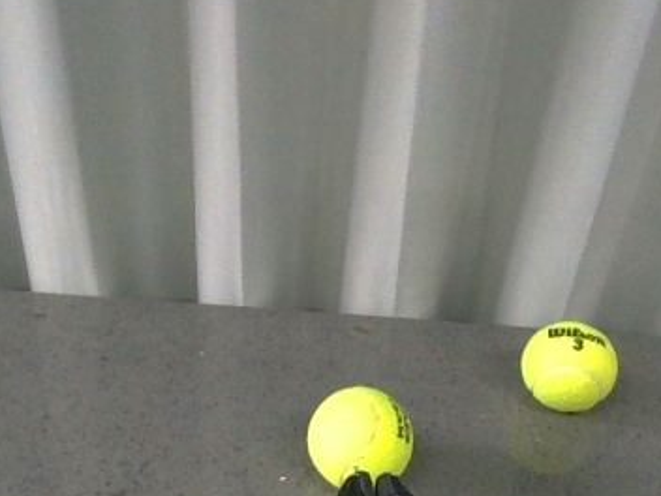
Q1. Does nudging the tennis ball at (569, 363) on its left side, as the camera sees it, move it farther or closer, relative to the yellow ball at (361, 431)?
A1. farther

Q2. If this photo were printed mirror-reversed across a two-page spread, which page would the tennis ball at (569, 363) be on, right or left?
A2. left

